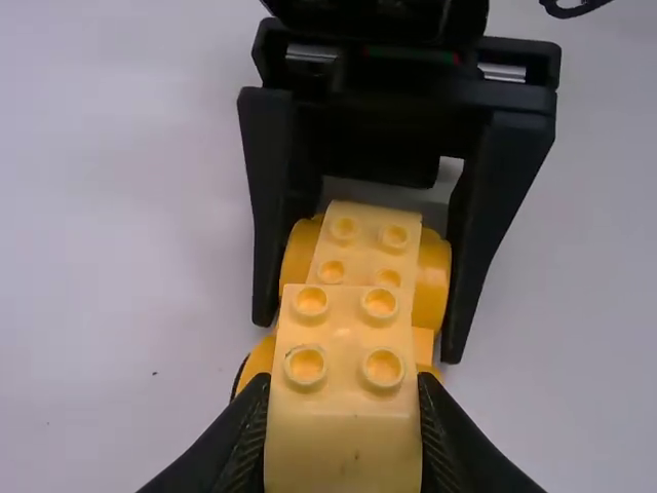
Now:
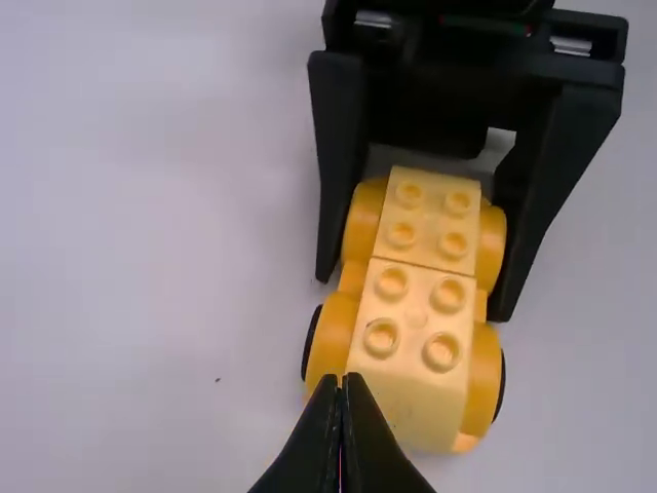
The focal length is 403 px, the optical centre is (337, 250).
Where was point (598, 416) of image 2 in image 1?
[539, 401]
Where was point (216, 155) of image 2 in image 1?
[170, 160]
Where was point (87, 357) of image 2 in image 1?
[22, 355]
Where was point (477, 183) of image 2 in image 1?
moved
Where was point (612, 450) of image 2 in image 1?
[551, 434]
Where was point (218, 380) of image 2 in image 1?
[156, 374]
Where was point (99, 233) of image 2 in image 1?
[46, 234]
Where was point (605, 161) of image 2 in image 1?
[547, 163]
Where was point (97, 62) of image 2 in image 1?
[59, 75]
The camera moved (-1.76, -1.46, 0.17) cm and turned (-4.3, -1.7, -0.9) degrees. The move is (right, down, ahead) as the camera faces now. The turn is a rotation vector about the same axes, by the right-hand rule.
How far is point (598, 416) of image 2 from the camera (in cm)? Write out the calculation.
Same point in image 1: (539, 401)
Lens distortion: small
With the camera's turn undone = (539, 401) rotated by (4.3, 1.7, 0.9) degrees = (547, 373)
Parallax in x = 547 - 598 = -51 px
Pixels from centre = 547 - 337 = 210 px
Depth = (focal length × move right - pixels from centre × move ahead) / parallax = (403 × (-1.76) - 210 × 0.17) / (-51) = (-709.28 - 35.7) / (-51) = -744.98 / (-51) = 14.6 cm
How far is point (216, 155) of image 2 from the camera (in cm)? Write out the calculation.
Same point in image 1: (170, 160)
Lens distortion: small
With the camera's turn undone = (170, 160) rotated by (4.3, 1.7, 0.9) degrees = (182, 126)
Parallax in x = 182 - 216 = -34 px
Pixels from centre = 182 - 337 = -155 px
Depth = (focal length × move right - pixels from centre × move ahead) / parallax = (403 × (-1.76) - (-155) × 0.17) / (-34) = (-709.28 - (-26.35)) / (-34) = -682.93 / (-34) = 20.1 cm
